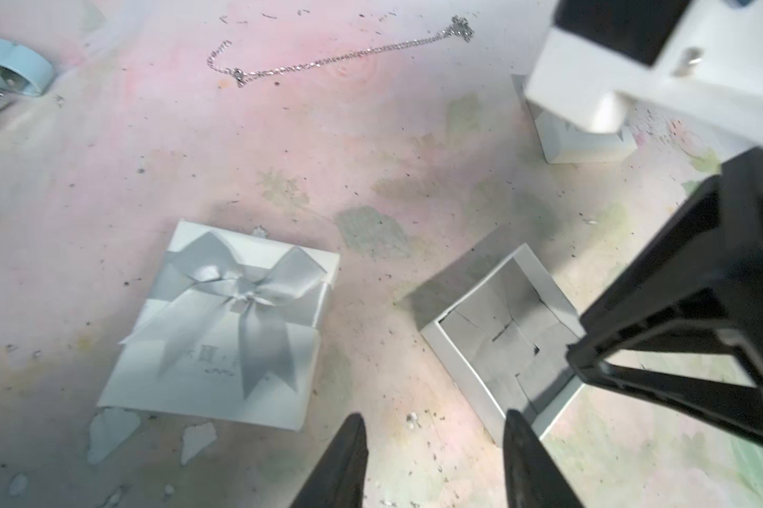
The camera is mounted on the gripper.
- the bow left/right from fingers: 65 mm left
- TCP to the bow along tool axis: 58 mm
